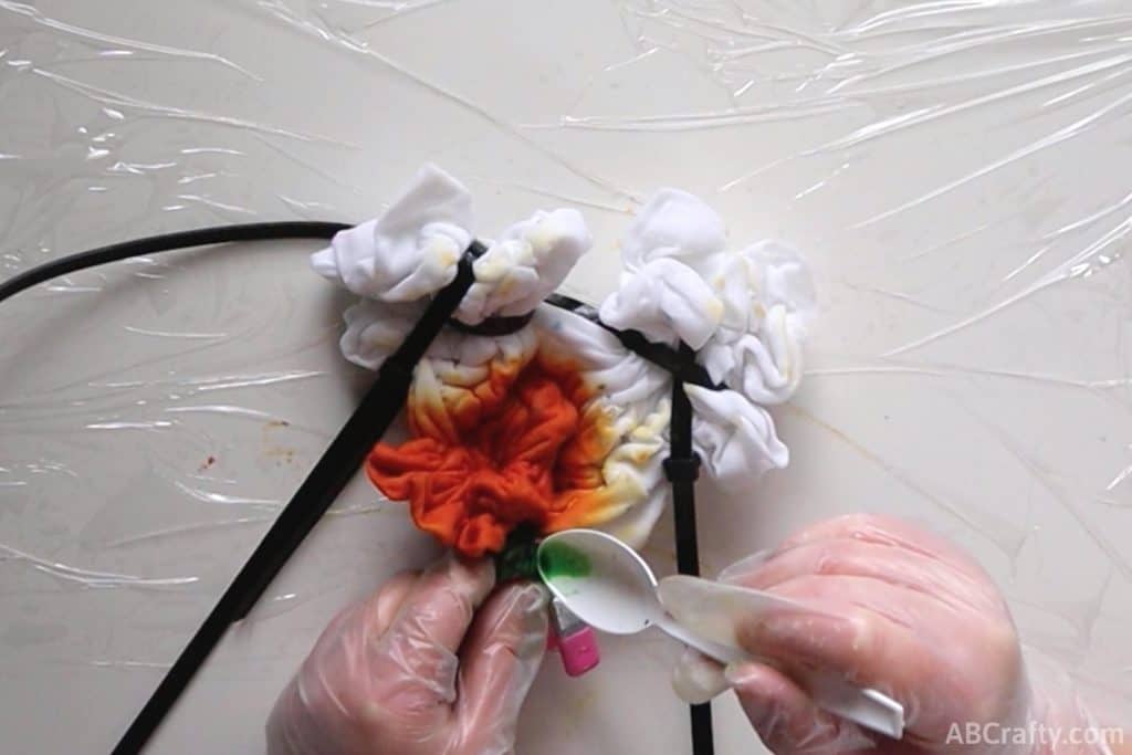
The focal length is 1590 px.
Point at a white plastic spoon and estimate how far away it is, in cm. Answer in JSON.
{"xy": [640, 608], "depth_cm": 55.6}
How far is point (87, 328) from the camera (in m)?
0.627
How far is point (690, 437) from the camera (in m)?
0.611
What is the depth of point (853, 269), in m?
0.648
